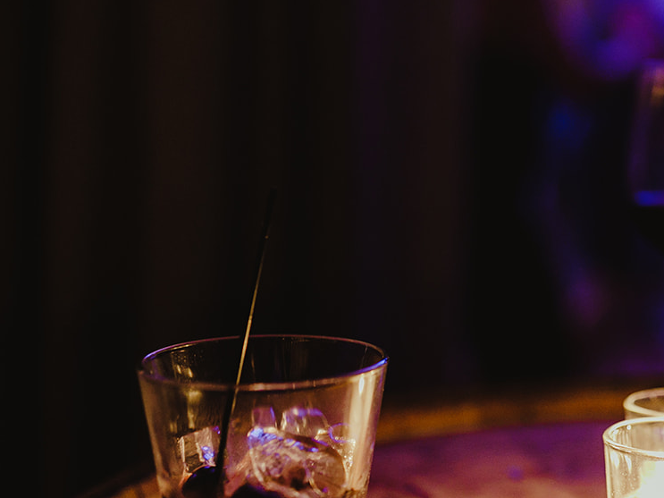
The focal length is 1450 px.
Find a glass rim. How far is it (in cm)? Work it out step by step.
Position in the image: (262, 384)
Edges: (136, 370), (388, 358)
Span in pixels = sqrt((388 - 136)^2 + (370 - 358)^2) = 252 px
Physical span ≈ 9.0 cm
Distance = focal length * physical span / span in pixels = 1450 * 9.0 / 252 = 51.8 cm
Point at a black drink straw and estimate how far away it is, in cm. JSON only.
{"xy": [236, 384], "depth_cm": 51.7}
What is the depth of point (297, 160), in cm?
119.0
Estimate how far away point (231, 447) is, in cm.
52.7
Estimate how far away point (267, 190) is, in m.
1.172
